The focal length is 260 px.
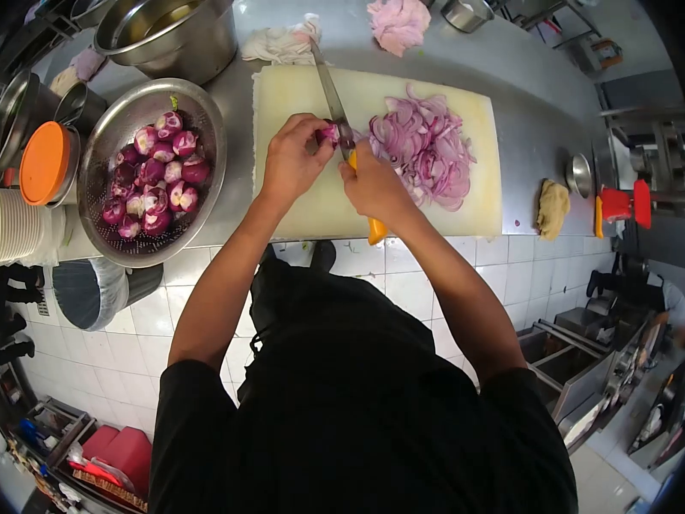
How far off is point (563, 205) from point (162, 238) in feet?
2.86

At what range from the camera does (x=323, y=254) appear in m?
1.31

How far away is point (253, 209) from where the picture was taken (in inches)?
12.92

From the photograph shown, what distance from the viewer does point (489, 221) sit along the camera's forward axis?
0.45m

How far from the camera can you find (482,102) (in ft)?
1.34

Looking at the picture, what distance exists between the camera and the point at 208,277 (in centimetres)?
28.6

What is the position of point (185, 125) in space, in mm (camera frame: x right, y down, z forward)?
(-270, -231, 355)

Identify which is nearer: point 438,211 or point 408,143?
point 408,143

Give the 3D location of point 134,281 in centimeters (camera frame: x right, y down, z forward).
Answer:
(-91.2, 10.6, 88.7)

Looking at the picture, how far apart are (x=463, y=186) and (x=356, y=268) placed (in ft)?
3.18

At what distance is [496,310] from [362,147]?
280 mm

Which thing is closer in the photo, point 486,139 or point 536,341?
point 486,139

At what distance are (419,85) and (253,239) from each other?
1.329ft

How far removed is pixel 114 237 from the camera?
31.2cm

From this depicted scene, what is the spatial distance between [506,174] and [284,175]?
49.1 cm

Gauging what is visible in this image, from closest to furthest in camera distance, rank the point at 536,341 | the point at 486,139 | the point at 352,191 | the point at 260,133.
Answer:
the point at 352,191 → the point at 260,133 → the point at 486,139 → the point at 536,341

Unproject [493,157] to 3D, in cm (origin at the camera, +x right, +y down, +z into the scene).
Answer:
(30.0, -19.6, 42.9)

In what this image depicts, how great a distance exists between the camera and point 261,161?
0.38 metres

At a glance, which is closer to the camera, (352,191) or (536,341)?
(352,191)

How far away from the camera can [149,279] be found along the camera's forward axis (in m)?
1.03

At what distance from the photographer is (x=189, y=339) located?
25.2 centimetres

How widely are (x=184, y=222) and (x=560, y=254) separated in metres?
2.33

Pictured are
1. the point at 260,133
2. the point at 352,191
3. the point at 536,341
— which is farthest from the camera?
the point at 536,341
